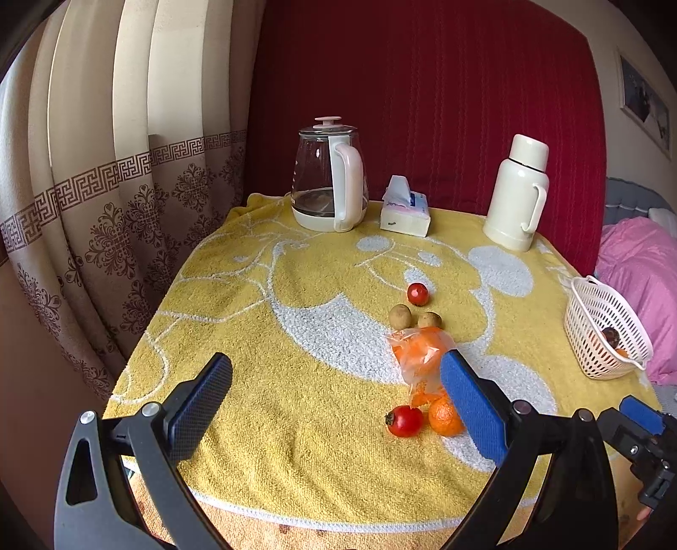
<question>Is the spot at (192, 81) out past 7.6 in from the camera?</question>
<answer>yep</answer>
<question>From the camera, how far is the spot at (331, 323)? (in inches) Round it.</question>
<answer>approximately 12 in</answer>
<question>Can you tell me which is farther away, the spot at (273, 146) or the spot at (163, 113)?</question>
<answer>the spot at (273, 146)</answer>
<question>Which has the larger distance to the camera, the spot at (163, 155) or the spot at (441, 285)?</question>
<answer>the spot at (163, 155)</answer>
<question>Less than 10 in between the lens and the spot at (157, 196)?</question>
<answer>nope</answer>
